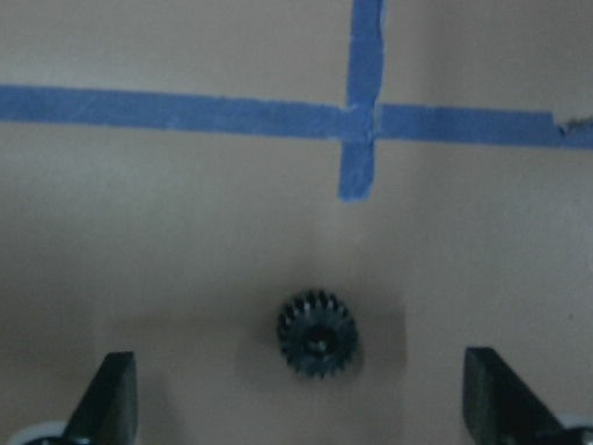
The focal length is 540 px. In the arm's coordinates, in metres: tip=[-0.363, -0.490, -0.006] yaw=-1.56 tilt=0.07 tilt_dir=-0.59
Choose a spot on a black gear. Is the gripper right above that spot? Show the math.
Black gear: at (316, 329)
Spot straight below the gripper: (296, 361)
Error right in the image ≈ 0.005 m
Error up in the image ≈ 0.012 m
Image right, in the arm's axes = (cos(yaw), sin(yaw)) = (cos(-1.56), sin(-1.56)) = (0.011, -1.000)
Image up, in the arm's axes = (-sin(yaw), cos(yaw)) = (1.000, 0.011)
Move = error right * image right + error up * image up = 0.005 * (0.011, -1.000) + 0.012 * (1.000, 0.011) = (0.012, -0.005) m
Goal = tip + move = (-0.363, -0.490) + (0.012, -0.005) = (-0.351, -0.495) m
Length of the move = sqrt(0.012^2 + (-0.005)^2) = 0.013 m
Lined up (within 0.02 m)? 0.013 < 0.02, so yes
